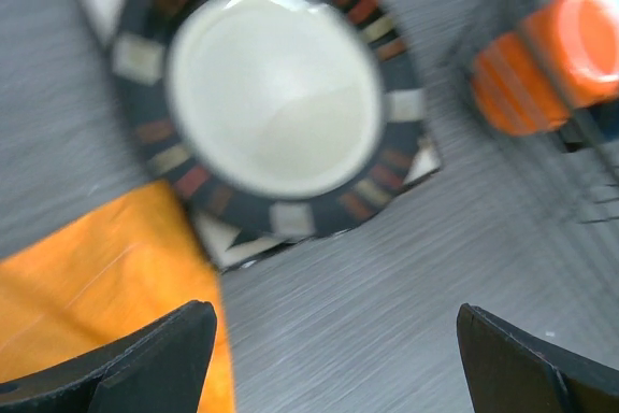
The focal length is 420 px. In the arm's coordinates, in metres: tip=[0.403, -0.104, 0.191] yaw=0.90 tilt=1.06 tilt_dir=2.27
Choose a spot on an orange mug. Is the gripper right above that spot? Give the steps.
Orange mug: at (581, 38)
Going straight down, the gripper lands at: (255, 317)
Offset right in the image ≈ 0.211 m
Offset up in the image ≈ 0.202 m
Image right, in the arm's axes = (cos(yaw), sin(yaw)) = (cos(0.90), sin(0.90)) = (0.622, 0.783)
Image up, in the arm's axes = (-sin(yaw), cos(yaw)) = (-0.783, 0.622)
Move = offset right * image right + offset up * image up = 0.211 * (0.622, 0.783) + 0.202 * (-0.783, 0.622) = (-0.027, 0.291) m
New position = tip + move = (0.403, -0.104) + (-0.027, 0.291) = (0.376, 0.187) m
Length of the move = sqrt((-0.027)^2 + 0.291^2) = 0.292 m
Lined up (within 0.02 m)? 0.292 >= 0.02, so no
